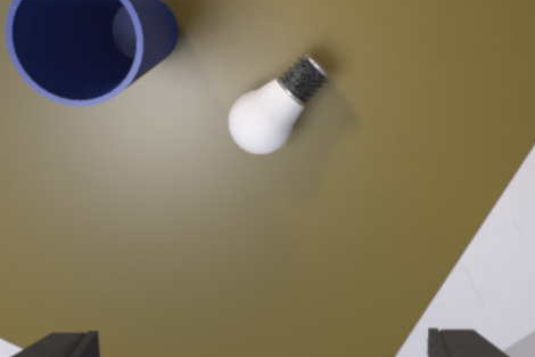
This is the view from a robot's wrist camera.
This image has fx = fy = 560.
With respect to the fingers, pixel (460,232) is located on the right.
The left-right offset of the cup with respect to the end effector is 128 mm to the left.
The bulb lies ahead of the gripper tips, along the gripper axis, by 248 mm.
Moving straight along its axis, the tool tip reaches the level of the cup after 245 mm.
Ignoring sideways offset, pixel (460,232) is ahead of the fingertips along the gripper's axis by 286 mm.
